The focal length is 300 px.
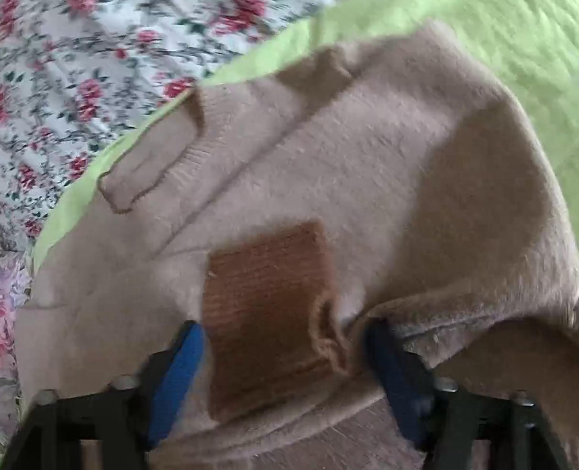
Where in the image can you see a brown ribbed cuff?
[268,311]

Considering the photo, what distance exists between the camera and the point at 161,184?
0.693ft

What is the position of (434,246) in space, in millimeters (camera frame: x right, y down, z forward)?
(56, 4, 106)

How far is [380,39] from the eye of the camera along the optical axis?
0.506 feet

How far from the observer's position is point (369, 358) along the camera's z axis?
93 millimetres

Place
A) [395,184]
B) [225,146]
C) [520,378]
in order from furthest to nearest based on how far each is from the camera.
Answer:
[225,146]
[395,184]
[520,378]

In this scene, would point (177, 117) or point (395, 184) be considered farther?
point (177, 117)

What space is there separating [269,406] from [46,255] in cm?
34.3

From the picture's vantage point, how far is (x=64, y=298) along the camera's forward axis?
22.6 cm

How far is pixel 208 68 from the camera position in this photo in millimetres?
215

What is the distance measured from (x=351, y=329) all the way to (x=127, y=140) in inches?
10.45

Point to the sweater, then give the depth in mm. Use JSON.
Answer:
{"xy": [431, 173], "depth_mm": 119}

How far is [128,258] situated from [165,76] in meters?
0.156

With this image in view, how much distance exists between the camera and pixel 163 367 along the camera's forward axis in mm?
81

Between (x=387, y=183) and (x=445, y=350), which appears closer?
(x=445, y=350)

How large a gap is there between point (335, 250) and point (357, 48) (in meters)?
0.135

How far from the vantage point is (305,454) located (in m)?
0.091

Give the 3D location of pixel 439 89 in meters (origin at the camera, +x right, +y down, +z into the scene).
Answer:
(0.079, -0.078, 0.129)

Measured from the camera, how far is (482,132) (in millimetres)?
111
